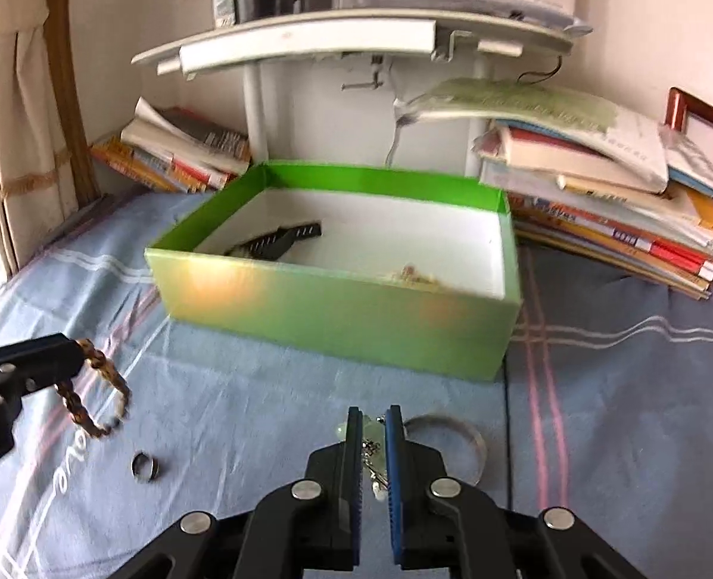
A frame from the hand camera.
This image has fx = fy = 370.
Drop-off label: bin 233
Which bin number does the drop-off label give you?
Bin 233
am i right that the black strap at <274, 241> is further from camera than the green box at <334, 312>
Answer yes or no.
Yes.
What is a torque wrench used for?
It tightens a bolt or nut to a set amount of turning force.
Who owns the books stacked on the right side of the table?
Can't tell from the photo.
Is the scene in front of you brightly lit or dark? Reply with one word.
Bright
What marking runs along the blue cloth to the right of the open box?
Pink and white stripes
